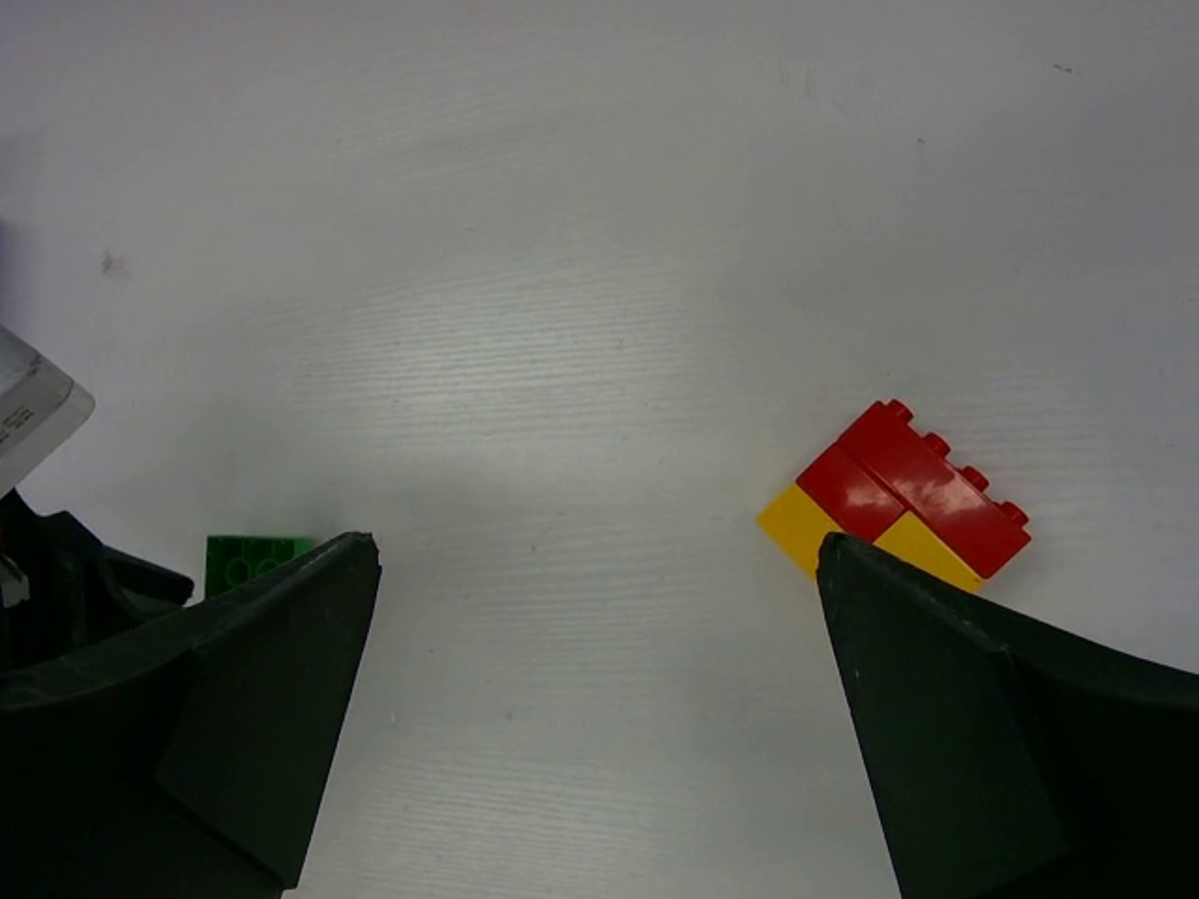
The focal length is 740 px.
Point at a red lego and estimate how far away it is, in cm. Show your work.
Location: (980, 529)
Endpoints: (860, 417), (1012, 554)
Size in pixels = sqrt((1012 - 860)^2 + (554 - 417)^2) = 205 px
True size ≈ 6.2 cm
Depth = focal length * true size / size in pixels = 740 * 6.2 / 205 = 22.4 cm
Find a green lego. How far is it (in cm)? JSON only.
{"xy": [235, 560], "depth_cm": 31.8}
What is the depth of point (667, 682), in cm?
28.0
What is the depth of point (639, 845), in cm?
27.8
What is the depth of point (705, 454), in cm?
28.4
